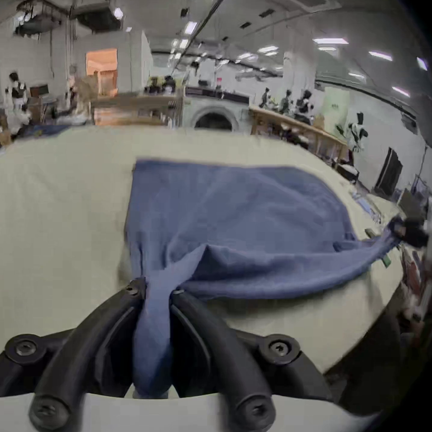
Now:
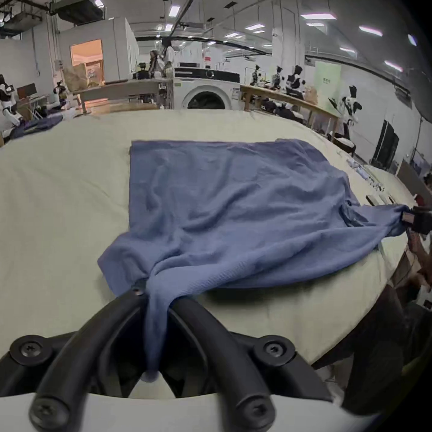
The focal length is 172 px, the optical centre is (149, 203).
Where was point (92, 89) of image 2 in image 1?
[103, 98]
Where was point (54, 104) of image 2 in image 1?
[64, 108]
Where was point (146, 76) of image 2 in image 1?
[157, 91]
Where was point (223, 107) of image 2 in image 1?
[231, 127]
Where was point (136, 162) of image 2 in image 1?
[139, 180]
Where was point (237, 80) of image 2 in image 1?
[246, 102]
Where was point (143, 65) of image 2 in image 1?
[155, 79]
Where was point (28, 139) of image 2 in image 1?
[34, 144]
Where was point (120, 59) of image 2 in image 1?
[133, 71]
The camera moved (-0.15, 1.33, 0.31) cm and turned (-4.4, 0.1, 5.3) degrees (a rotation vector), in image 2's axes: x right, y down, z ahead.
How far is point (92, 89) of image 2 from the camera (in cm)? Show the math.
Same point in image 1: (103, 98)
Lens distortion: too large to triangulate
Depth by eye ~ 120.5 cm
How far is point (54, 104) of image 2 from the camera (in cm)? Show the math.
Same point in image 1: (64, 108)
Lens distortion: too large to triangulate
Depth by eye ~ 285.3 cm
